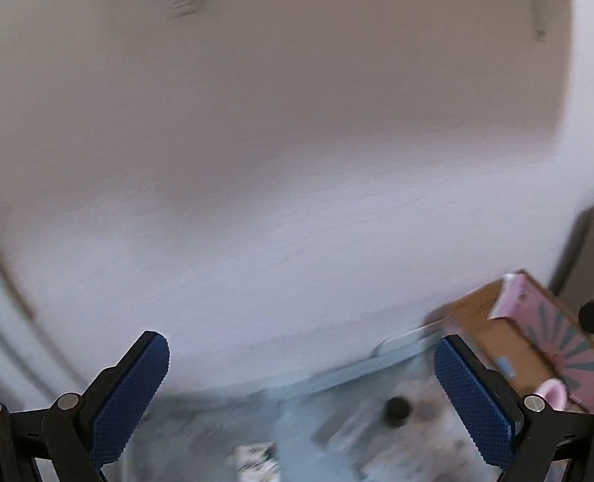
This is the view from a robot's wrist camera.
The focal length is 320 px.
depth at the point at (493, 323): 44.4cm
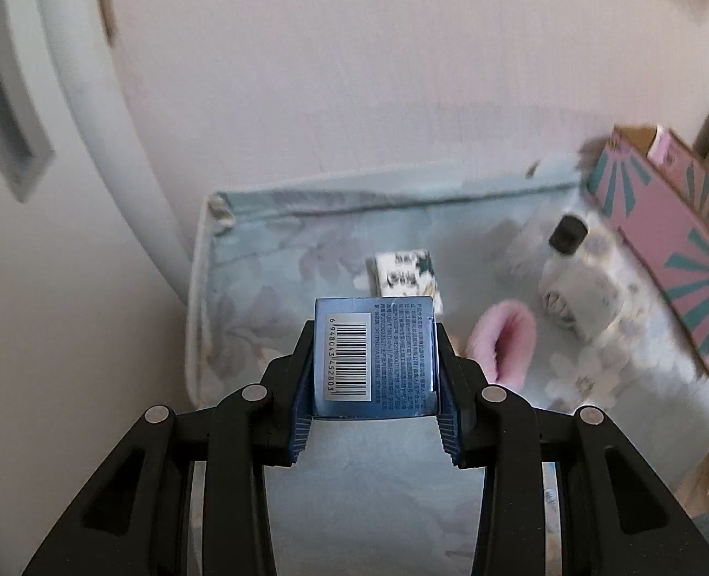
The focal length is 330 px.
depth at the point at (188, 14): 17.2cm
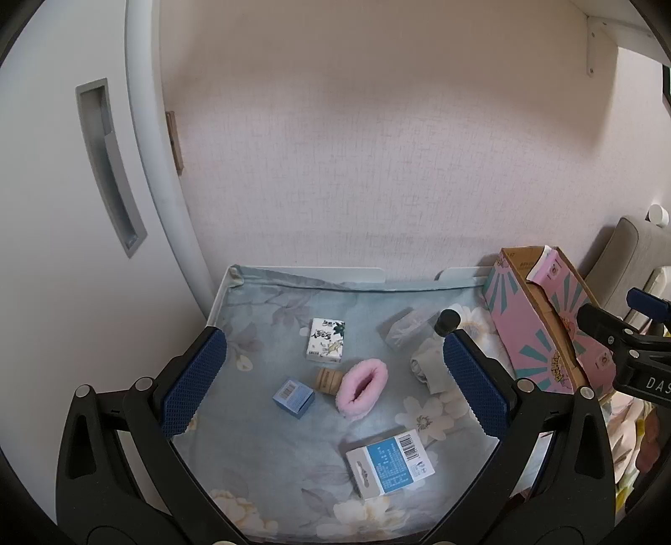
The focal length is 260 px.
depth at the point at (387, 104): 27.2cm
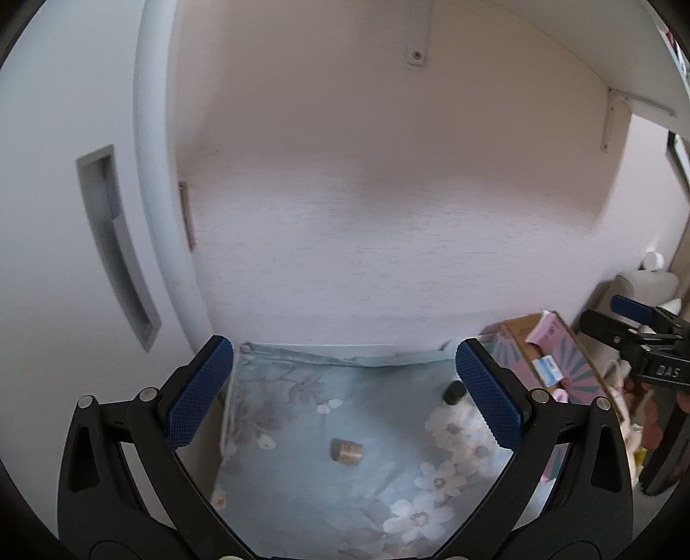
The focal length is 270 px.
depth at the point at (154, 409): 6.3cm
